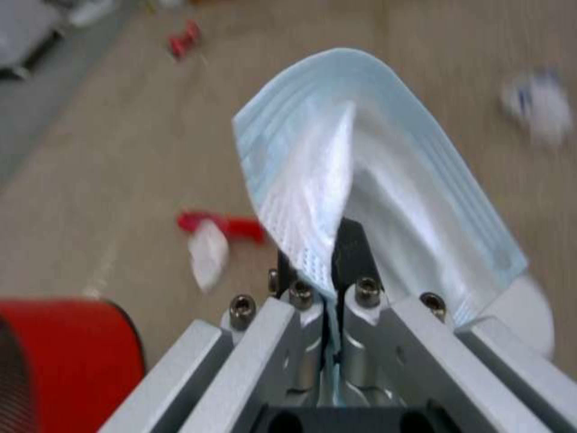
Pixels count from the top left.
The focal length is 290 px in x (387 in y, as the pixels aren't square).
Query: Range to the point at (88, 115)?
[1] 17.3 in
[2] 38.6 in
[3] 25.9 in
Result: [2]
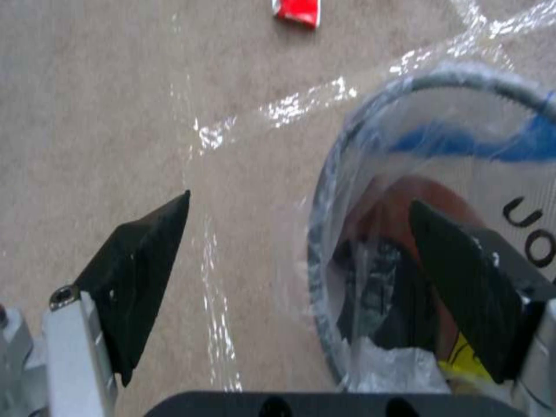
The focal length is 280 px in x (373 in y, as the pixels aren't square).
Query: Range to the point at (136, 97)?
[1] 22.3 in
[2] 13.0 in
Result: [1]
